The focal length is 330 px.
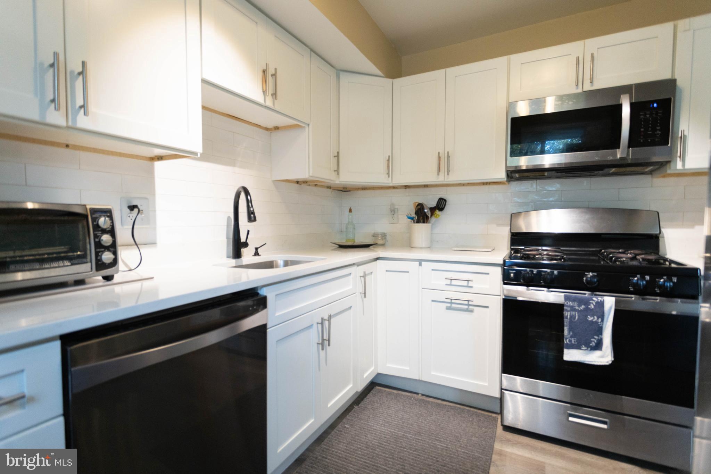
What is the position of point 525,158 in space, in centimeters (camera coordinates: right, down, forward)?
(109, -50, 210)

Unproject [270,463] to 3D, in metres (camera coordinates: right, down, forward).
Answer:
(-0.34, 0.92, 1.32)

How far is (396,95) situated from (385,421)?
90.1 inches

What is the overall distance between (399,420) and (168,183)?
1.82m

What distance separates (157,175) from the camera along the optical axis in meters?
1.55

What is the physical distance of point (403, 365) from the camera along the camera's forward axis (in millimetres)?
2232

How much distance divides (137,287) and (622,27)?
126 inches

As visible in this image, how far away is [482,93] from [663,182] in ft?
4.18

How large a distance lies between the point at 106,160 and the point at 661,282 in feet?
8.30

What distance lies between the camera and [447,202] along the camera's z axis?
270 cm

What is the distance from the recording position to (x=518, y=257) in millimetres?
1896

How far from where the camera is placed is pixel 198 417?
3.36ft

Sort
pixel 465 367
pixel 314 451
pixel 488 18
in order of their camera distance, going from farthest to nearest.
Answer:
pixel 488 18 > pixel 465 367 > pixel 314 451

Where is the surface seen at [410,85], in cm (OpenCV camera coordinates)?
(42, -116, 250)

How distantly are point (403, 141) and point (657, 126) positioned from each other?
150 cm

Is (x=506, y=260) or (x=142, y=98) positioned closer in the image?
(x=142, y=98)

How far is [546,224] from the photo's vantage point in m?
2.26

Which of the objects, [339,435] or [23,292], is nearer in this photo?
[23,292]

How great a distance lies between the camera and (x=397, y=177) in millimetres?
2564

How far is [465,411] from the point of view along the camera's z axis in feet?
6.75

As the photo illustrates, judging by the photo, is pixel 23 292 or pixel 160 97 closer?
pixel 23 292

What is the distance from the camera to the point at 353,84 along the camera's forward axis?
2482 millimetres

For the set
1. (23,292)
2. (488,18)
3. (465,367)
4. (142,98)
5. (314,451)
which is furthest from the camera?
(488,18)
